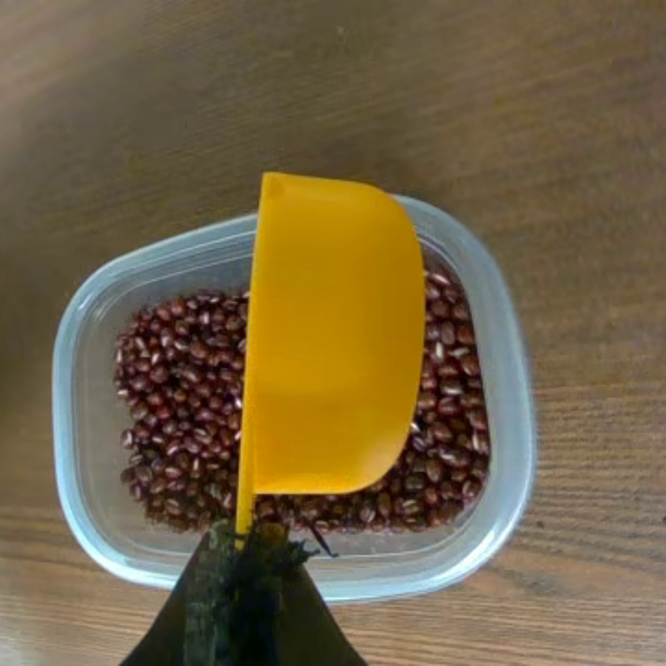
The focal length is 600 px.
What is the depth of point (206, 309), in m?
0.234
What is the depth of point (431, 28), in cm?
25.2
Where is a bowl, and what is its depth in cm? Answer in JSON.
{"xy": [391, 565], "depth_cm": 16.5}
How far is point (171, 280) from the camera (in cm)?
22.3
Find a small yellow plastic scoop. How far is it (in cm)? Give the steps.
Position in the image: (337, 293)
Edge pixels: (325, 492), (344, 182)
Size in the image = √((344 - 325)² + (492 - 182)²) = 311 px
Actual size ≈ 5.4 cm
Distance = focal length × actual size / size in the image = 600 × 5.4 / 311 = 10.4 cm
